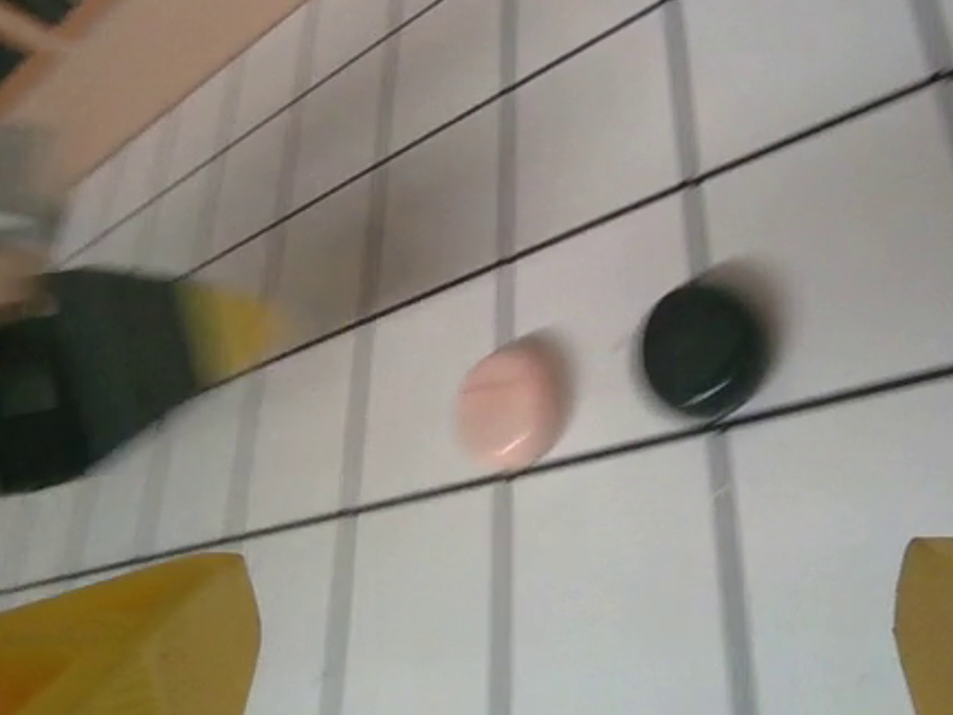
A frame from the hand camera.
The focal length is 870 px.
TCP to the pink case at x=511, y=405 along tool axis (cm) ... 21.7
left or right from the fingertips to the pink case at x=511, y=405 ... left
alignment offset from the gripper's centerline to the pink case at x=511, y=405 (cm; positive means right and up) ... -1.9, -12.9
